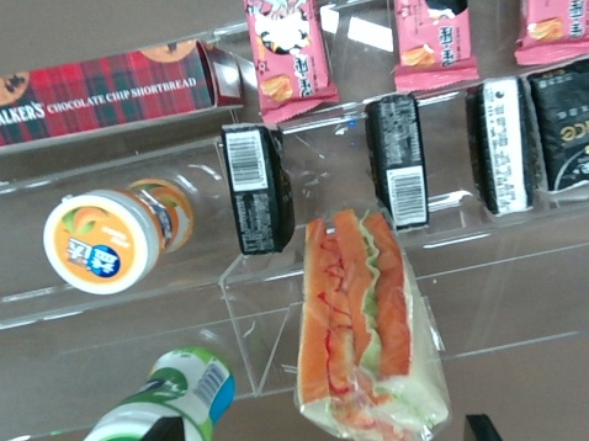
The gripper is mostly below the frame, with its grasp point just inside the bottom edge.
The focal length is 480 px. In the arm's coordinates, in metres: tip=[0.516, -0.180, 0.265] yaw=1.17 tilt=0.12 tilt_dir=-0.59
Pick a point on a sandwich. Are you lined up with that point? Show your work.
Sandwich: pixel (360, 330)
Going straight down, the gripper lands at: (335, 377)
Gap right in the picture ≈ 0.010 m
Gap up in the picture ≈ 0.013 m
Picture right, in the arm's axes = (cos(yaw), sin(yaw)) = (cos(1.17), sin(1.17)) = (0.390, 0.921)
Picture up, in the arm's axes = (-sin(yaw), cos(yaw)) = (-0.921, 0.390)
Move = gap right · picture right + gap up · picture up = 0.010 · (0.390, 0.921) + 0.013 · (-0.921, 0.390) = (-0.008, 0.014) m
Target = tip + move = (0.516, -0.180) + (-0.008, 0.014) = (0.508, -0.166) m
Length of the move = √((-0.008)² + 0.014²) = 0.016 m
Lined up (within 0.02 m)? 0.016 < 0.02, so yes
